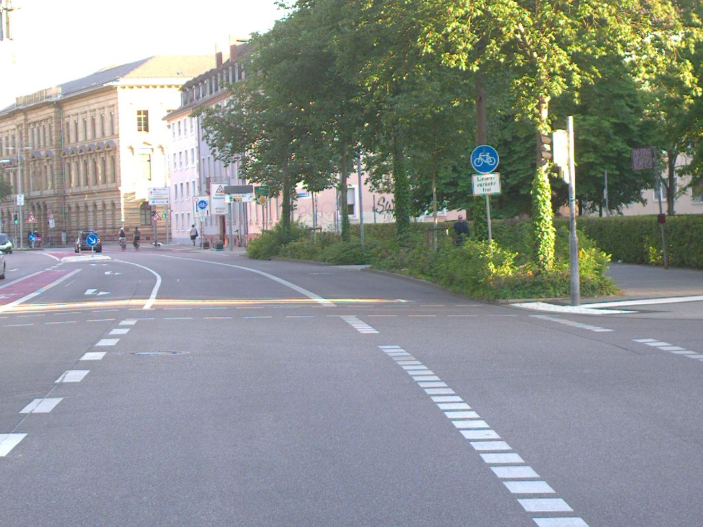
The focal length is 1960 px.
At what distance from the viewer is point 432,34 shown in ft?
127

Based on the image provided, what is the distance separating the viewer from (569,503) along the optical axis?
35.4ft

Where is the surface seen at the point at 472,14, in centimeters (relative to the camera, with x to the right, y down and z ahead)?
(213, -435, 3449)

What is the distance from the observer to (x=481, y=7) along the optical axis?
3529 cm

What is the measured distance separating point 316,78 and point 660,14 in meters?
22.1

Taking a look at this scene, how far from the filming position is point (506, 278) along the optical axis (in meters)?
39.3

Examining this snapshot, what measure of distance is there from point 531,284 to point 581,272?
970mm

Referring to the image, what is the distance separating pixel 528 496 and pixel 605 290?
85.8 feet

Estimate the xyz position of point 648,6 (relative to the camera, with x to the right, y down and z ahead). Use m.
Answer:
(5.54, -4.77, 36.73)

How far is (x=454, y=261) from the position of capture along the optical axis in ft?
162

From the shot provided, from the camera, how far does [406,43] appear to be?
4372cm

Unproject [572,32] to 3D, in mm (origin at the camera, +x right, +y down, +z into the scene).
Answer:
(4104, -4262, 36509)

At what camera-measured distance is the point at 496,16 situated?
126 feet

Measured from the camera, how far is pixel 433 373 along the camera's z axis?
19.6m

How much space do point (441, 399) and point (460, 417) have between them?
4.88ft

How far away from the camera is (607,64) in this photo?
126ft
